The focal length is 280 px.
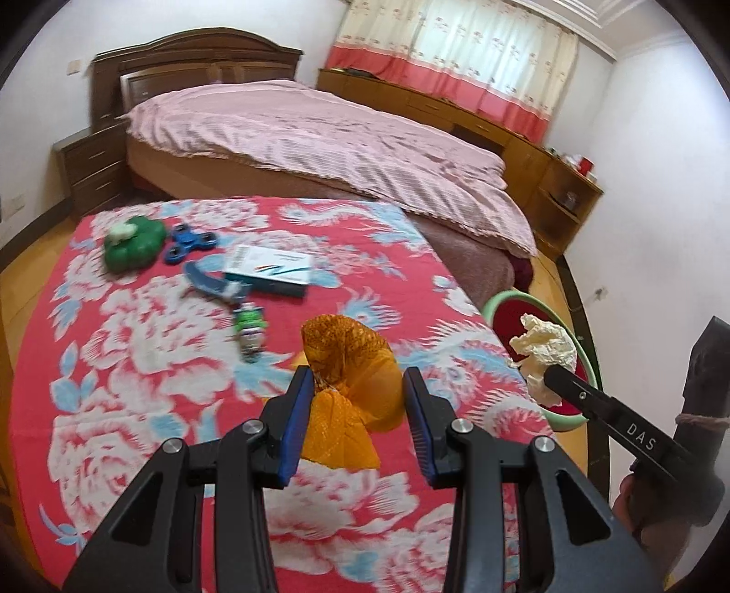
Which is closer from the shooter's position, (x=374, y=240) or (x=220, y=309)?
(x=220, y=309)

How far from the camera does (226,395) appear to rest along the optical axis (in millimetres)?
192

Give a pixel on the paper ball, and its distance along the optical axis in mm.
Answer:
(543, 347), 178 mm

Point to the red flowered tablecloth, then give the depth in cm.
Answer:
(137,365), 17.8 cm

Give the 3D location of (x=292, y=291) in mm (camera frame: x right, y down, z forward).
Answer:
(-68, -11, 272)

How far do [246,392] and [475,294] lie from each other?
691mm

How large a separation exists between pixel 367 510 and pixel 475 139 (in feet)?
10.17

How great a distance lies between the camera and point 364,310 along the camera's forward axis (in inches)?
11.43

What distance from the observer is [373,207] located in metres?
0.47

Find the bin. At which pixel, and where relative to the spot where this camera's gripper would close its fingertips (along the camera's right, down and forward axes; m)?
(502, 299), offset (0.220, -0.039, 0.267)

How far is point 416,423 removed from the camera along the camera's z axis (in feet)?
0.29

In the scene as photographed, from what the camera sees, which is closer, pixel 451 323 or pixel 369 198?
pixel 451 323

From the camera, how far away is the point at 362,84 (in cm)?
242.7

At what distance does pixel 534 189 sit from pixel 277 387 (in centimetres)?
284.0

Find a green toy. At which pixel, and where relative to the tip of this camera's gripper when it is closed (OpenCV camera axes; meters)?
[132,244], offset (-0.255, -0.099, 0.101)

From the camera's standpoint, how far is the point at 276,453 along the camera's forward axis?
0.226 ft

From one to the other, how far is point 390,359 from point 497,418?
19.1 centimetres

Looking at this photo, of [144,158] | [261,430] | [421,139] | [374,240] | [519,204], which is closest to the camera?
[261,430]

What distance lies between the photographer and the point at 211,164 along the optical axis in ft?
2.69

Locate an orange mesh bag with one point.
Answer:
(351, 356)

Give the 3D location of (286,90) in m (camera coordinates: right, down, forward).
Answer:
(-0.586, -1.659, 1.685)

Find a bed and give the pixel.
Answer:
[320,137]

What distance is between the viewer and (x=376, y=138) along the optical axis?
1112 mm
